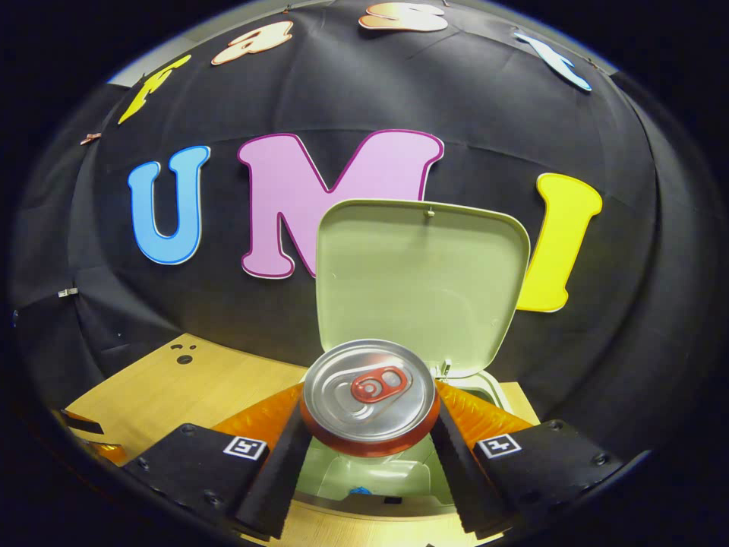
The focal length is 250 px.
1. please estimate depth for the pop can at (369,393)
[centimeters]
Somewhere near 9 centimeters.
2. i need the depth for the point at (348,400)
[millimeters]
Somewhere near 84 millimeters.
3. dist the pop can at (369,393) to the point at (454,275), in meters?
Looks like 0.15 meters.
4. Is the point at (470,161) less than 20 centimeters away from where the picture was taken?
no
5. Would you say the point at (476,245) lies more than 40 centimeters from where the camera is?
no
